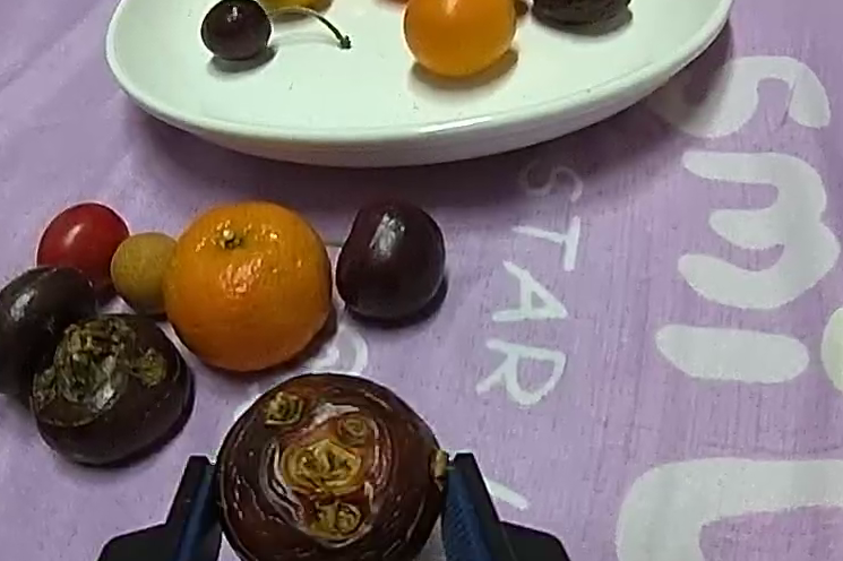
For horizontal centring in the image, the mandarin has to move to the right.
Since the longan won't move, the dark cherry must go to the left in the image to meet it.
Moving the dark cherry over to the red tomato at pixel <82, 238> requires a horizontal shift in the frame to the left.
